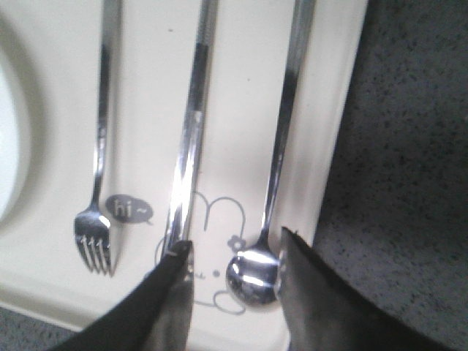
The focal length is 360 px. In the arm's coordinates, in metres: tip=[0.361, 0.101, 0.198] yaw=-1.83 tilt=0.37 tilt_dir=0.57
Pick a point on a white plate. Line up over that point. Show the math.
White plate: at (47, 284)
Going straight down, the gripper lands at: (282, 205)
Gap right in the picture ~ -0.158 m
Gap up in the picture ~ -0.059 m
Picture right, in the arm's axes = (cos(yaw), sin(yaw)) = (cos(-1.83), sin(-1.83)) = (-0.256, -0.967)
Picture up, in the arm's axes = (-sin(yaw), cos(yaw)) = (0.967, -0.256)
Move = gap right * picture right + gap up * picture up = -0.158 * (-0.256, -0.967) + (-0.059) * (0.967, -0.256) = (-0.017, 0.168) m
Target = tip + move = (0.361, 0.101) + (-0.017, 0.168) = (0.344, 0.269) m
Distance to move = sqrt((-0.017)**2 + 0.168**2) = 0.169 m
Lined up already (within 0.02 m)? 0.169 >= 0.02, so no
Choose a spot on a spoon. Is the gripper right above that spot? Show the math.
Spoon: at (252, 270)
Going straight down, the gripper lands at: (282, 205)
Gap right in the picture ~ -0.019 m
Gap up in the picture ~ -0.039 m
Picture right, in the arm's axes = (cos(yaw), sin(yaw)) = (cos(-1.83), sin(-1.83)) = (-0.256, -0.967)
Picture up, in the arm's axes = (-sin(yaw), cos(yaw)) = (0.967, -0.256)
Move = gap right * picture right + gap up * picture up = -0.019 * (-0.256, -0.967) + (-0.039) * (0.967, -0.256) = (-0.033, 0.028) m
Target = tip + move = (0.361, 0.101) + (-0.033, 0.028) = (0.328, 0.129) m
Distance to move = sqrt((-0.033)**2 + 0.028**2) = 0.043 m
Lined up (within 0.02 m)? 0.043 >= 0.02, so no
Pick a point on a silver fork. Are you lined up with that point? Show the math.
Silver fork: at (91, 223)
Going straight down, the gripper lands at: (282, 205)
Gap right in the picture ~ -0.116 m
Gap up in the picture ~ -0.012 m
Picture right, in the arm's axes = (cos(yaw), sin(yaw)) = (cos(-1.83), sin(-1.83)) = (-0.256, -0.967)
Picture up, in the arm's axes = (-sin(yaw), cos(yaw)) = (0.967, -0.256)
Move = gap right * picture right + gap up * picture up = -0.116 * (-0.256, -0.967) + (-0.012) * (0.967, -0.256) = (0.018, 0.115) m
Target = tip + move = (0.361, 0.101) + (0.018, 0.115) = (0.379, 0.216) m
Distance to move = sqrt(0.018**2 + 0.115**2) = 0.116 m
Lined up (within 0.02 m)? 0.116 >= 0.02, so no
